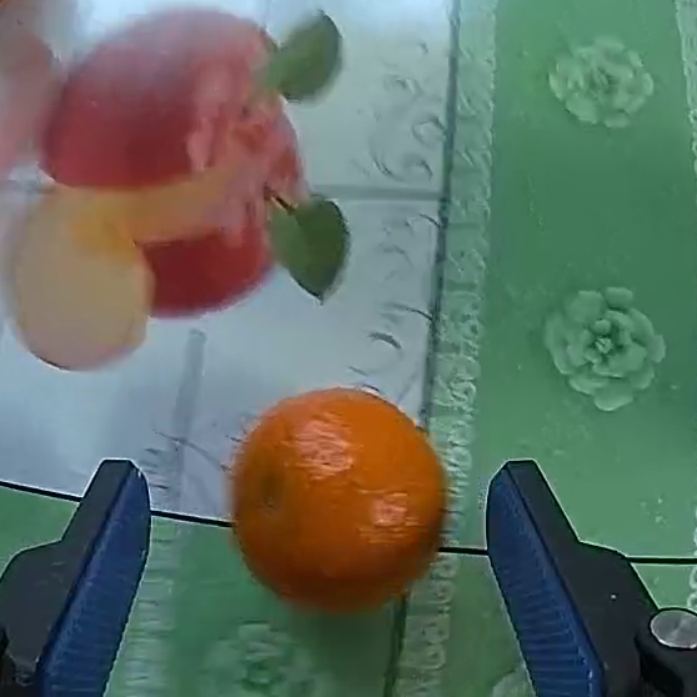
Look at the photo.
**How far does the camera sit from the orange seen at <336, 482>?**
107 millimeters

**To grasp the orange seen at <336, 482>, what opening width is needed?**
32 millimeters

